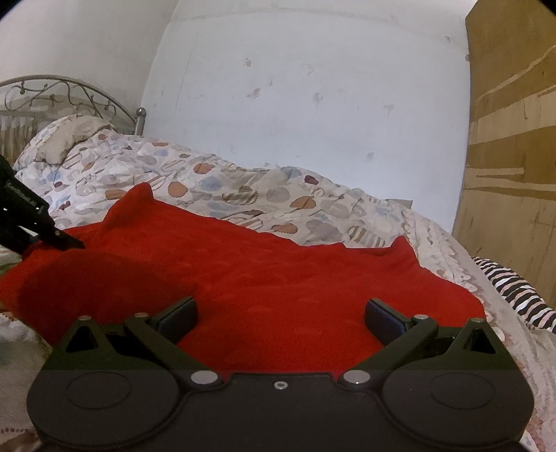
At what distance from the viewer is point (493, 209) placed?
2.985 ft

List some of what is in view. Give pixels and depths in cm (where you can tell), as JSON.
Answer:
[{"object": "striped cloth", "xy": [514, 285]}, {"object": "wooden wardrobe", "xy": [511, 156]}, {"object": "metal headboard", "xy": [70, 94]}, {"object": "pillow", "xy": [70, 136], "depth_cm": 67.5}, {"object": "red knitted garment", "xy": [264, 278]}, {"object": "white wall", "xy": [313, 104], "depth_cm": 144.0}]

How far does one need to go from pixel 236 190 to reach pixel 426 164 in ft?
4.106

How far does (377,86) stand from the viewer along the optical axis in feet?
4.337

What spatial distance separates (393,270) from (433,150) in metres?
1.451

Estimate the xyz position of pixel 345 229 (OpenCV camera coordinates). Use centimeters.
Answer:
(13.0, -2.1, 51.7)

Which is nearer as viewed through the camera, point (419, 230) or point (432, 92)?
point (419, 230)

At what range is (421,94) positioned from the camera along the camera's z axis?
1.258m

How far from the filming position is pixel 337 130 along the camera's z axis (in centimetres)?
144.0

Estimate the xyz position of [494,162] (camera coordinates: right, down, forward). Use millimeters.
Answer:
(1051, -379, 914)

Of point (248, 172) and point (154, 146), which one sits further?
point (154, 146)

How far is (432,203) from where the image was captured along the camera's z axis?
1.376 metres

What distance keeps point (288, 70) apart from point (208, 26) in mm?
842

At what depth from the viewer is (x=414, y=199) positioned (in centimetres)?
140.3

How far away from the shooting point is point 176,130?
167.8 cm

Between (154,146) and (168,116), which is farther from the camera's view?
(168,116)

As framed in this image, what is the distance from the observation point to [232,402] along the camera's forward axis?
0.047 metres

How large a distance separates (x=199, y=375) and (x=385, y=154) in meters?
1.583
